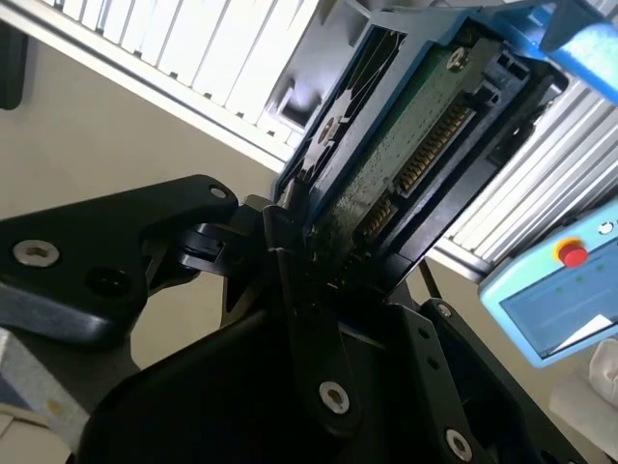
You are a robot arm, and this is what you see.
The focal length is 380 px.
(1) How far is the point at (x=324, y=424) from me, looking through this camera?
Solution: 6.1 cm
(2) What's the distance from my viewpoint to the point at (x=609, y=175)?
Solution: 47.1 cm
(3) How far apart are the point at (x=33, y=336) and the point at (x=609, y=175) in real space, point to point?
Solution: 59.4 cm
